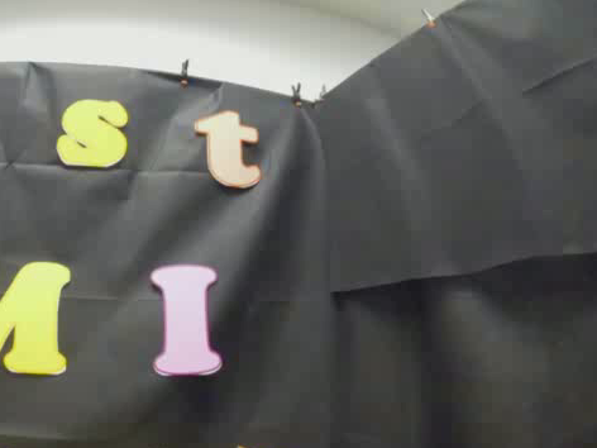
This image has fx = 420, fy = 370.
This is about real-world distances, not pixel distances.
| distance between the spot at (122,161) and the spot at (254,10) | 51.3 in |
| true distance the spot at (47,37) to the spot at (213,138) | 30.0 in |
| distance from the spot at (105,181) to the spot at (205,228) | 12.5 in |
| range to the spot at (205,228) | 43.7 in |
| foreground pick, the spot at (213,138) vs the spot at (122,161) | the spot at (122,161) |
| estimated depth of the spot at (47,37) | 45.4 in |
